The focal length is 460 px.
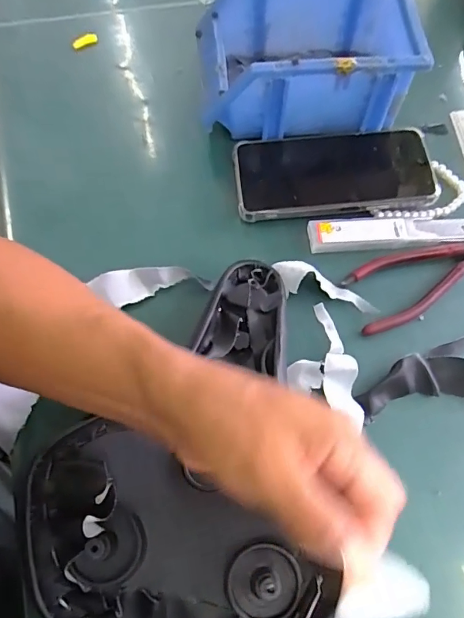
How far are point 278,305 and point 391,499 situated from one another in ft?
0.507

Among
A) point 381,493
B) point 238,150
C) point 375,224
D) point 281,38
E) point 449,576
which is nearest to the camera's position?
point 381,493

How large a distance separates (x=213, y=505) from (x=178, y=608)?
0.058 m

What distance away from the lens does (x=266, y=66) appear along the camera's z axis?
1.198 ft

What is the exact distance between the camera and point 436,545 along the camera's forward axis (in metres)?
0.286

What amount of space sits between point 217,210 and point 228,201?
0.013 m

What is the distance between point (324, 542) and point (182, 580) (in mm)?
123

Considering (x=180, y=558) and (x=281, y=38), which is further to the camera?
(x=281, y=38)

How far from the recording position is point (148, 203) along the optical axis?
1.394ft

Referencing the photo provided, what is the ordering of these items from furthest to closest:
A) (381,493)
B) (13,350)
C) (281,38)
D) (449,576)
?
(281,38) → (449,576) → (13,350) → (381,493)

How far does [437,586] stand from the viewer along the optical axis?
0.906ft

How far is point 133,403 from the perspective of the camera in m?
0.218

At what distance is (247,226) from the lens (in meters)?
0.401

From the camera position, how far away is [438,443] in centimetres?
31.7

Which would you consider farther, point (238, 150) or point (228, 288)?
point (238, 150)

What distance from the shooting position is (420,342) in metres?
0.349

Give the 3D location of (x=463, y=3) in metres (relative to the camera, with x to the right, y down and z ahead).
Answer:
(0.259, -0.333, 0.539)

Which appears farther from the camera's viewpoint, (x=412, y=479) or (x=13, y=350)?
(x=412, y=479)

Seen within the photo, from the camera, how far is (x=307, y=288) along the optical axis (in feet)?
1.178

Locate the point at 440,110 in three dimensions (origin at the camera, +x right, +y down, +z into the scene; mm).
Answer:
(207, -191, 469)

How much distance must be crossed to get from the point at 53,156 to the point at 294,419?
1.160 ft

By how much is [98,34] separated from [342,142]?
0.868 ft

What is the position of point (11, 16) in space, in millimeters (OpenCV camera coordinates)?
(-221, -289, 504)
